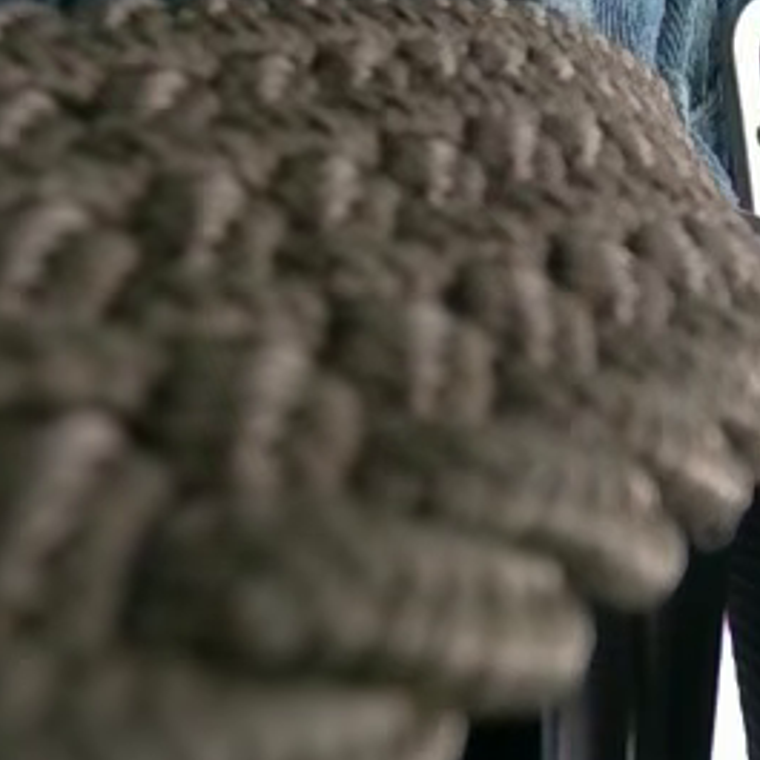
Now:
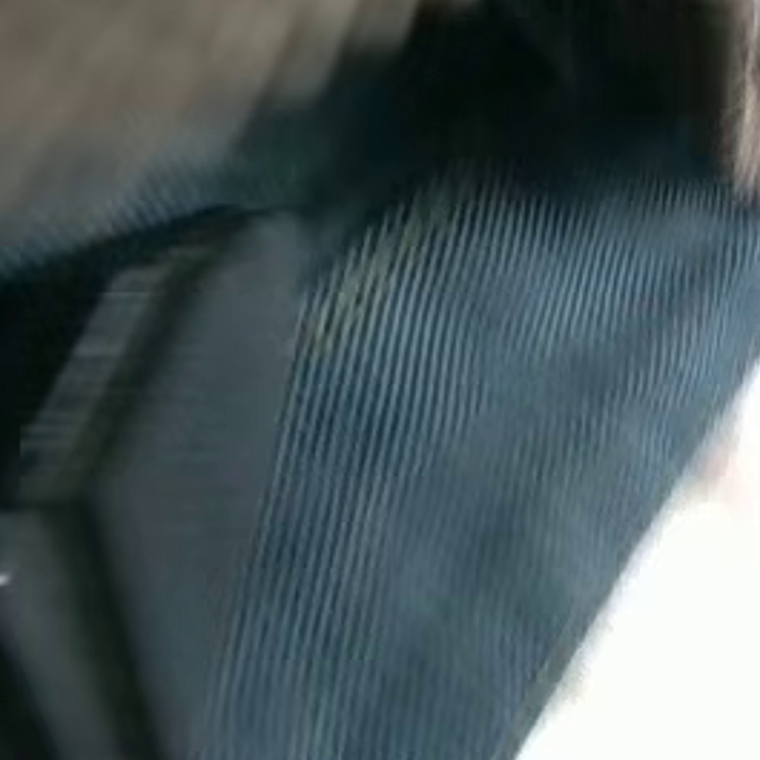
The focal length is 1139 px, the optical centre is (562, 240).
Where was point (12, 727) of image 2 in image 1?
on the gripper
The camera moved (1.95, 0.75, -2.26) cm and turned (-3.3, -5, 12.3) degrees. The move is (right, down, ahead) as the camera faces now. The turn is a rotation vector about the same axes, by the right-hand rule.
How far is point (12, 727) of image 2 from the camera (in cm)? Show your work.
In image 1: it moves with the camera, so can't triangulate
Estimated depth ≈ 6.0 cm
